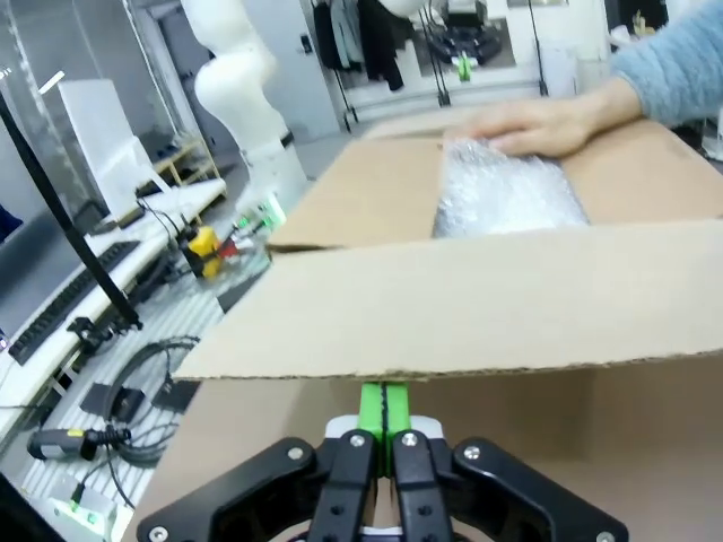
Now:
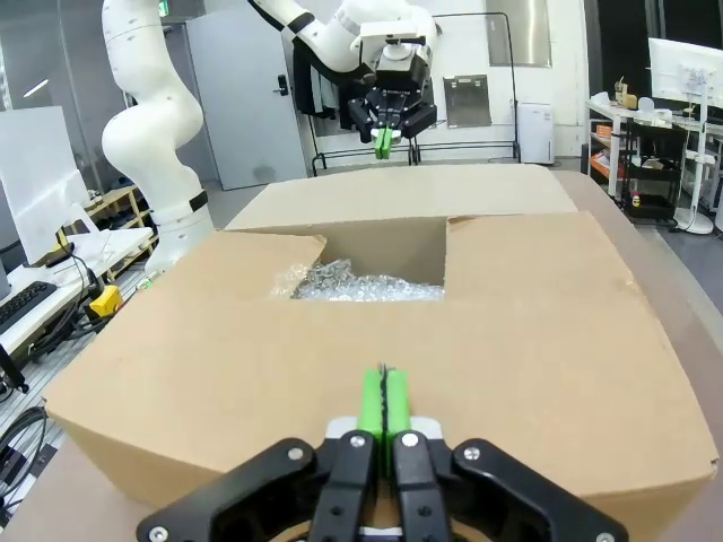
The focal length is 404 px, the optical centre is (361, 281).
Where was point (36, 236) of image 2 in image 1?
[119, 195]
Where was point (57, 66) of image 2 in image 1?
[76, 53]
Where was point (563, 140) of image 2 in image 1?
[587, 76]
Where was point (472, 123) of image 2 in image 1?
[497, 65]
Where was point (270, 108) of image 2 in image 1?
[296, 67]
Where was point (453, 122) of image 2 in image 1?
[477, 65]
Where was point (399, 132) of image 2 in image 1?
[476, 63]
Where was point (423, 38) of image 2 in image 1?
out of view
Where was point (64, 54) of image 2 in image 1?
[85, 40]
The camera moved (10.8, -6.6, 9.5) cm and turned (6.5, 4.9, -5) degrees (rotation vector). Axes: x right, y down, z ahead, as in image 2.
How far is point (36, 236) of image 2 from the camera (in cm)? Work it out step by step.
Match in image 1: (119, 195)
Lens distortion: too large to triangulate
Estimated depth ≈ 70.4 cm
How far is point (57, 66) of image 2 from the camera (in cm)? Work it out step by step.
Match in image 1: (76, 53)
Lens distortion: too large to triangulate
Estimated depth ≈ 208.6 cm
